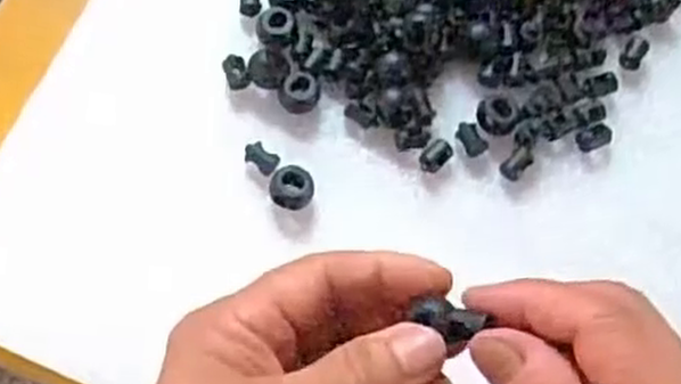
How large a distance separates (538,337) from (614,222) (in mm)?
139

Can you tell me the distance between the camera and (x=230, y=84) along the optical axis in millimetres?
391

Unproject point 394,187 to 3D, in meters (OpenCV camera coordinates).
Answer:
(0.023, -0.002, 0.384)

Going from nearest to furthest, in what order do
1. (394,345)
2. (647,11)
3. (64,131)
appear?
(394,345), (64,131), (647,11)

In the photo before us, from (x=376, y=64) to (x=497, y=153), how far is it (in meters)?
0.064

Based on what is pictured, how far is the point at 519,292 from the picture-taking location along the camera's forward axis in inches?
10.85

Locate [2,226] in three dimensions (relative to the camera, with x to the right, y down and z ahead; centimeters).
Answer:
(-13.7, 1.4, 36.3)

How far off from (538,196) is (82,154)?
193mm

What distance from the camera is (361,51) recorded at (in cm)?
39.4

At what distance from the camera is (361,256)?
0.945ft

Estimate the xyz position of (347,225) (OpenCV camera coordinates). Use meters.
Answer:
(0.003, 0.014, 0.378)

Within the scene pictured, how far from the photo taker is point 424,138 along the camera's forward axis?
1.277 ft

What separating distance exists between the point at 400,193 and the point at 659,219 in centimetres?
11.0

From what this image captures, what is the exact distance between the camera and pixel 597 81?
0.407m

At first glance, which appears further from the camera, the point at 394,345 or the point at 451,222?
the point at 451,222

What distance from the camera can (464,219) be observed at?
38.4 cm

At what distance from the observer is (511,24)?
407 millimetres

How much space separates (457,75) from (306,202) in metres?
0.087

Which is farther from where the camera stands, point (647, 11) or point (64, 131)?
point (647, 11)

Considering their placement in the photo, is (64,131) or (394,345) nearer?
(394,345)

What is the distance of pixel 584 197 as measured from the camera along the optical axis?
15.41 inches

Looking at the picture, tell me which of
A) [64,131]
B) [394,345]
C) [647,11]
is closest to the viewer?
[394,345]

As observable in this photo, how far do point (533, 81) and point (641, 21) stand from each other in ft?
0.203
